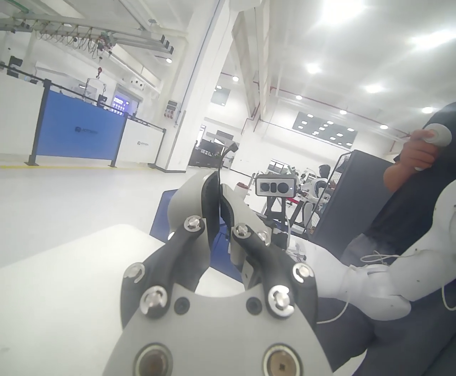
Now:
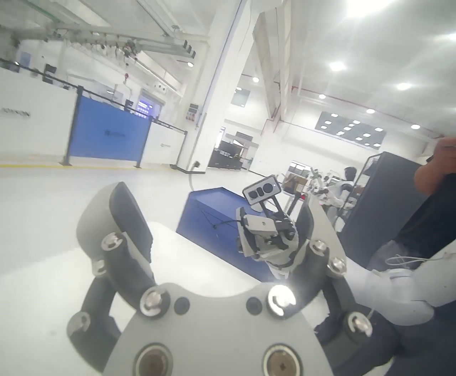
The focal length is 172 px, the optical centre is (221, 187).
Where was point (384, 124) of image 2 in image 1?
[355, 124]
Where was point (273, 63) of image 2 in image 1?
[252, 63]
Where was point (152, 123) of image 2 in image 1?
[128, 120]
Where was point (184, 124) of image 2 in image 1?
[162, 122]
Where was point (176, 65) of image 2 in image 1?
[154, 60]
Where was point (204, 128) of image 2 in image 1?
[184, 125]
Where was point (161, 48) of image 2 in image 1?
[138, 42]
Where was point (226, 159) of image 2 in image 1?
[207, 158]
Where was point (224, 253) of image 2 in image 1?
hidden
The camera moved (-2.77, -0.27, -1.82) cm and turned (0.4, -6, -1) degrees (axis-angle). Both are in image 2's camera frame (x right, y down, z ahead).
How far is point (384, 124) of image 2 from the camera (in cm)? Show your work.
In image 1: (355, 124)
Lens distortion: too large to triangulate
Estimated depth ≈ 583.2 cm
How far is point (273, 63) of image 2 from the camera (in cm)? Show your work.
In image 1: (252, 63)
Lens distortion: small
With the camera's turn undone = (252, 63) rotated by (-0.4, 6, 1) degrees = (273, 62)
Parallax in y = 62 - 63 = -1 px, too small to triangulate
Estimated depth ≈ 581.8 cm
